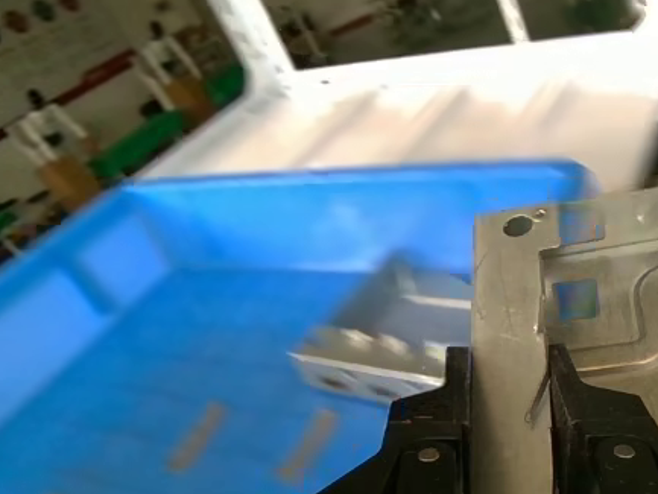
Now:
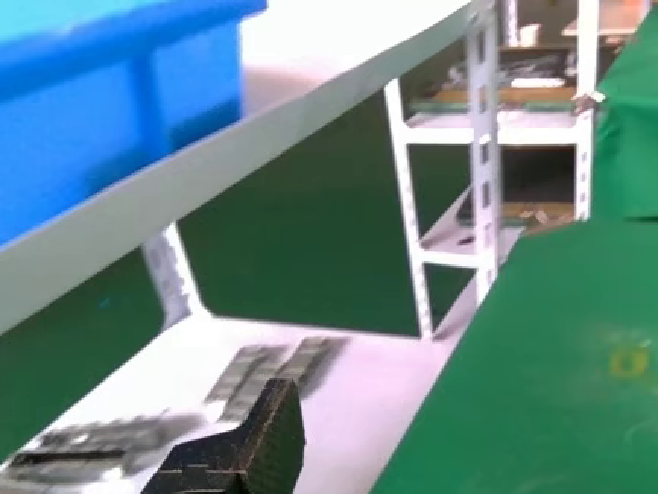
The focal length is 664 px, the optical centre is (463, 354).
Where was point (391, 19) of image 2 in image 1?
[602, 90]
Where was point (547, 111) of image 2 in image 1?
out of view
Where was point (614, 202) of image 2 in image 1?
out of view
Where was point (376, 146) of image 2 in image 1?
hidden
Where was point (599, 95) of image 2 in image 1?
out of view
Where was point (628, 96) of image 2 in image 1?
out of view
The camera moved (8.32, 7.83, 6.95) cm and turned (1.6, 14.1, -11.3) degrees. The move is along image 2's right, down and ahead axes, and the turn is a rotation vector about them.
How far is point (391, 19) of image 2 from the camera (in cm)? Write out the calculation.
Same point in image 1: (602, 90)
Lens distortion: small
Corrected for the turn = (602, 90) rotated by (-1.6, -14.1, 11.3) degrees = (482, 134)
Shift in y = 134 - 19 = 115 px
Pixels from centre = 134 - 354 = -220 px
Depth = (focal length * move down - pixels from centre * move ahead) / shift = (664 * 7.83 - (-220) * 6.95) / 115 = (5199.12 - (-1529)) / 115 = 6728.12 / 115 = 58.5 cm
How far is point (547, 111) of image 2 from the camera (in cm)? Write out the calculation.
Same point in image 1: out of view, so can't triangulate
Depth ≈ 175.1 cm
